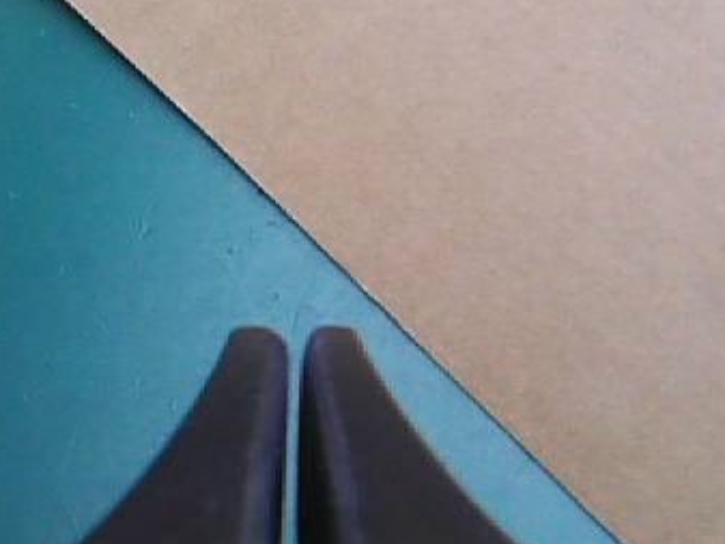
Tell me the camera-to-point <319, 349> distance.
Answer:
4.5 inches.
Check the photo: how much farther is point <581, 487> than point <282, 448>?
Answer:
4.9 inches.
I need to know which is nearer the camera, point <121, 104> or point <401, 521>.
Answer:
Point <401, 521>.
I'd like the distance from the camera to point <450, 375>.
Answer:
9.0 inches.
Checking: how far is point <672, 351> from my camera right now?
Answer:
9.1 inches.
